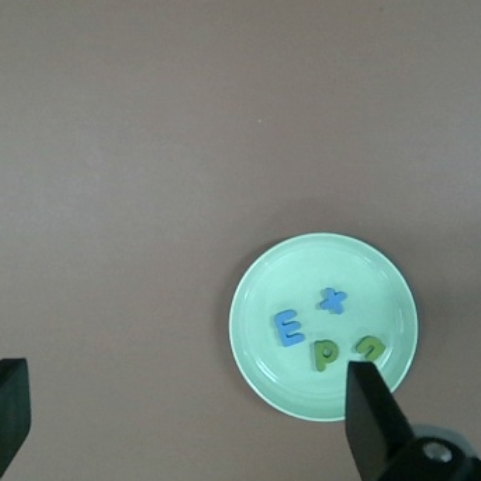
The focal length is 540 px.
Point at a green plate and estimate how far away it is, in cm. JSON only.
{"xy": [323, 303], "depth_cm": 59.3}
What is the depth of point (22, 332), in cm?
61.2
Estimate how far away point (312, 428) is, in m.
0.596
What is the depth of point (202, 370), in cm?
60.3
